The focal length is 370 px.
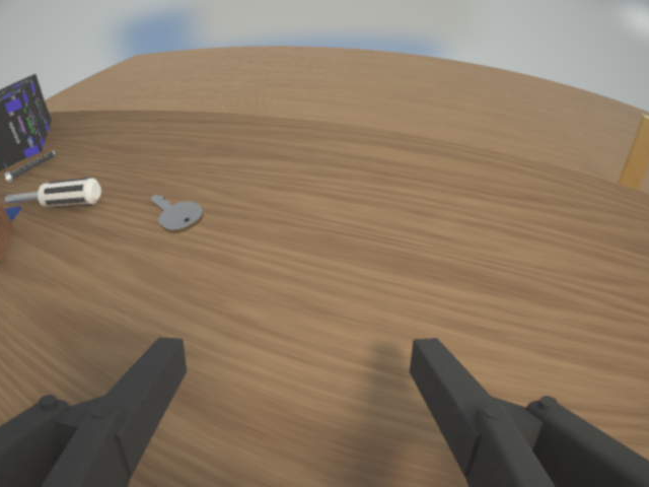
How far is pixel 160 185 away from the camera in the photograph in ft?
0.771

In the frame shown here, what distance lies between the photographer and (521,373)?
4.99 inches

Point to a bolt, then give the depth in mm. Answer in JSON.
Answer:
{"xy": [27, 167], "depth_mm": 266}

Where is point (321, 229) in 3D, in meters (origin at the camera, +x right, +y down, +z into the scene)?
(-0.001, -0.007, 0.195)

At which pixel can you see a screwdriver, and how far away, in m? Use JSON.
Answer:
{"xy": [62, 193], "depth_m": 0.205}

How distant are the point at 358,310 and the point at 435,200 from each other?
94 millimetres

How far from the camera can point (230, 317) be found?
153 millimetres

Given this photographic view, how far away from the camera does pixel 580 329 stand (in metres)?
0.139

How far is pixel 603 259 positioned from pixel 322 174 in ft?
0.595

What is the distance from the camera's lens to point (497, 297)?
156 mm

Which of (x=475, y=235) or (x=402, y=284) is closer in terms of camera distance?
(x=402, y=284)

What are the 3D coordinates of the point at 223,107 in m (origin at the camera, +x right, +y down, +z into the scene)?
(-0.743, -1.019, 2.577)

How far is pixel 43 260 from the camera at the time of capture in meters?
0.181

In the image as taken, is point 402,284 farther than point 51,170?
No

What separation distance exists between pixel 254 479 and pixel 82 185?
204mm

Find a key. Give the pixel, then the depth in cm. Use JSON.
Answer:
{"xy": [177, 215], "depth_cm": 20.3}

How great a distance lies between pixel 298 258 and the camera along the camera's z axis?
0.179m

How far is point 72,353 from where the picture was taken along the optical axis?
135mm

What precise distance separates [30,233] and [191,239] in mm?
131
